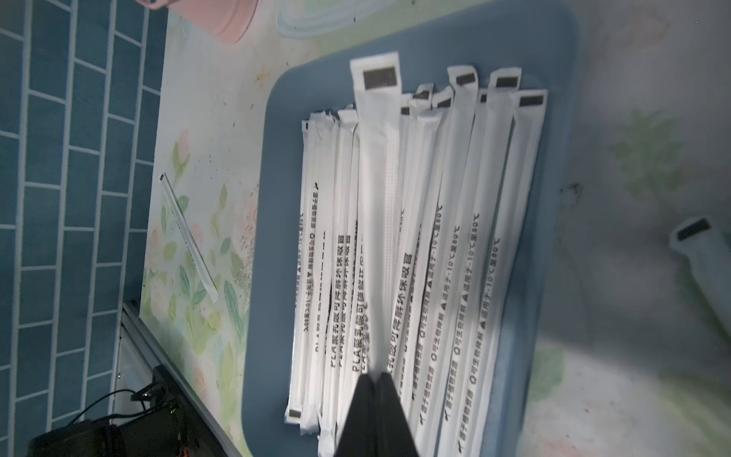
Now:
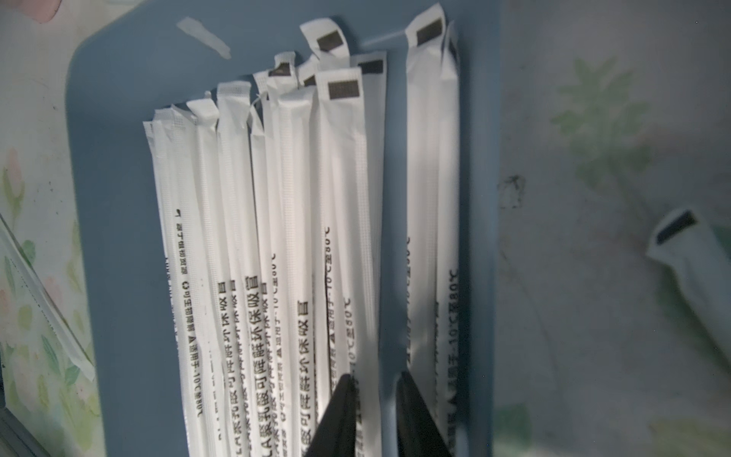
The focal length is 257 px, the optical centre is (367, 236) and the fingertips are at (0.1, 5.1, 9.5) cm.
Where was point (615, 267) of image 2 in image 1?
[645, 254]
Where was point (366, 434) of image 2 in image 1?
[441, 350]
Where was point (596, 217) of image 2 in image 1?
[634, 218]
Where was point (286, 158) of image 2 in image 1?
[415, 156]
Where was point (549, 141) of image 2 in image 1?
[605, 162]
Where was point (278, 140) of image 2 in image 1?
[411, 143]
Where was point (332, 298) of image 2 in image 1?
[435, 255]
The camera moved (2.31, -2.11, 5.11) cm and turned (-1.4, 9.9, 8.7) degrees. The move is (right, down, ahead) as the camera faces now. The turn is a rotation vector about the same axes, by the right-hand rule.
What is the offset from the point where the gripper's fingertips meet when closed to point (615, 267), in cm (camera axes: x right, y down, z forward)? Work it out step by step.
In image 1: (645, 254)
Lens distortion: small
Without the rotation = (645, 254) rotated by (1.4, -9.9, -8.7) degrees = (562, 213)
Disparity in y = 213 - 267 = -54 px
Pixels from centre = 213 - 236 = -23 px
Depth = (focal length · move down - pixels from centre · move ahead) / disparity = (257 · (-2.11) - (-23) · 5.11) / (-54) = (-542.27 - (-117.53)) / (-54) = -424.74 / (-54) = 7.9 cm
Right of the camera = (x - centre x) · depth / focal length = (615 - 367) · 7.9 / 257 = 7.6 cm
Down from the camera = (y - centre y) · depth / focal length = (267 - 236) · 7.9 / 257 = 1.0 cm
From the fingertips = (right, down, depth) - fingertips = (7.6, 1.0, 7.9) - (0.1, 5.1, 9.5) = (7.5, -4.1, -1.6) cm
Would closing now pinch that exact spot? no
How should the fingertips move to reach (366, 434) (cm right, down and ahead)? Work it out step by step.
In image 1: (441, 350)
Lens distortion: small
Without the rotation = (441, 350) rotated by (1.4, -9.9, -8.7) degrees = (409, 330)
Disparity in y = 330 - 434 = -104 px
Pixels from centre = 330 - 236 = 94 px
Depth = (focal length · move down - pixels from centre · move ahead) / disparity = (257 · (-2.11) - 94 · 5.11) / (-104) = (-542.27 - 480.34) / (-104) = -1022.61 / (-104) = 9.8 cm
Right of the camera ≈ -0.1 cm
Down from the camera ≈ 7.1 cm
From the fingertips = (right, down, depth) - fingertips = (-0.1, 7.1, 9.8) - (0.1, 5.1, 9.5) = (-0.2, 2.0, 0.3) cm
Would closing now pinch that exact spot? no
